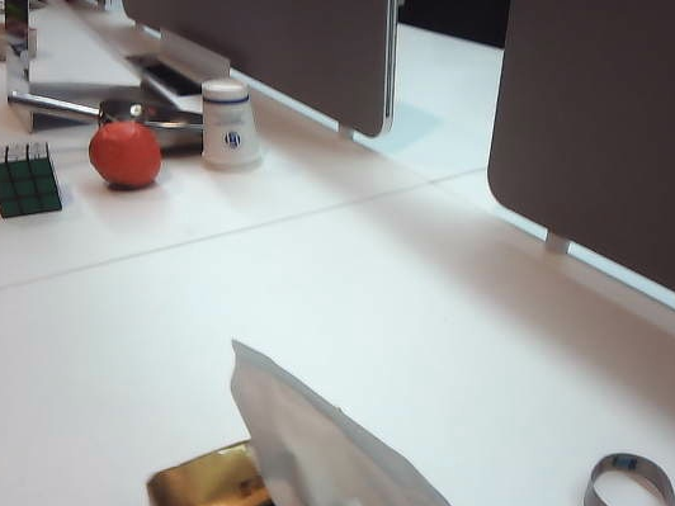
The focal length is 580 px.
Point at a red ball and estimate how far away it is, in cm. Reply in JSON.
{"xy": [123, 149], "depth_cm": 63.1}
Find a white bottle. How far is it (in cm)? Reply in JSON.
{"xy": [230, 133], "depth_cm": 70.4}
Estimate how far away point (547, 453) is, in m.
0.362
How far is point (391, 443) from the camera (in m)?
0.364
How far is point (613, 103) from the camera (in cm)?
47.6
